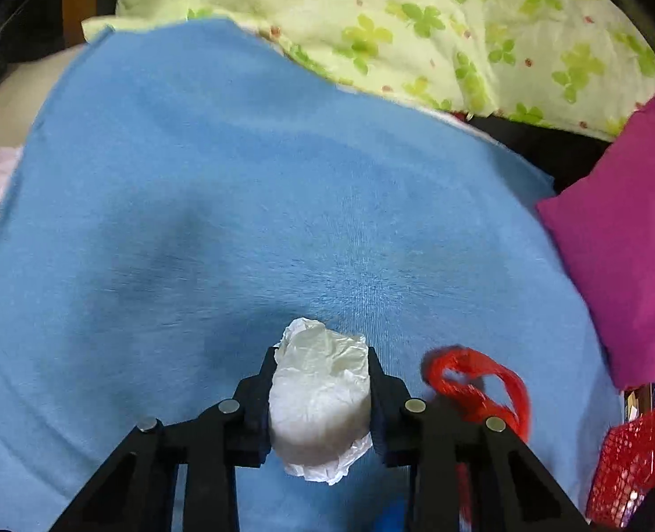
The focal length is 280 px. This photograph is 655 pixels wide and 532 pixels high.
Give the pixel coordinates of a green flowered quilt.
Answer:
(451, 37)

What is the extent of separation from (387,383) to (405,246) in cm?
12.9

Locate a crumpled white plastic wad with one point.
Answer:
(320, 403)

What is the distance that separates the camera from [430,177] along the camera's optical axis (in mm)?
260

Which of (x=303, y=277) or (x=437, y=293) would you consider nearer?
(x=303, y=277)

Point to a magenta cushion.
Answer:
(620,255)

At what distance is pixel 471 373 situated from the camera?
0.15 metres

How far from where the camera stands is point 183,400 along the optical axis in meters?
0.11

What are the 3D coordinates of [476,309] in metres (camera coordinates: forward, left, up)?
(0.190, -0.117, -0.032)

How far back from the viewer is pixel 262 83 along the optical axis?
23.8cm

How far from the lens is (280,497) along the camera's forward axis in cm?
10.0

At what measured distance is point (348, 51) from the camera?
38.6 centimetres

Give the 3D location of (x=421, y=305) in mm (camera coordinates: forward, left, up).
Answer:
(177, -64, -26)

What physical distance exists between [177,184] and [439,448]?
0.21m

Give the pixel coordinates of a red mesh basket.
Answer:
(631, 460)

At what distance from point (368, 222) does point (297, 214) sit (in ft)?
0.17

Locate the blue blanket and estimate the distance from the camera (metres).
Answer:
(229, 202), 0.178 metres

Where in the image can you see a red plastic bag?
(475, 388)

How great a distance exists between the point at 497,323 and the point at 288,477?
0.620ft

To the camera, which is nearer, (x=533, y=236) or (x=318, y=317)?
(x=318, y=317)

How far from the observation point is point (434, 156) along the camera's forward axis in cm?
29.2

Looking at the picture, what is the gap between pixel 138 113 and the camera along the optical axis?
0.590 feet

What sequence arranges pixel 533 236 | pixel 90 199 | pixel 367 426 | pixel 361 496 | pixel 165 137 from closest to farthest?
pixel 367 426
pixel 361 496
pixel 90 199
pixel 165 137
pixel 533 236
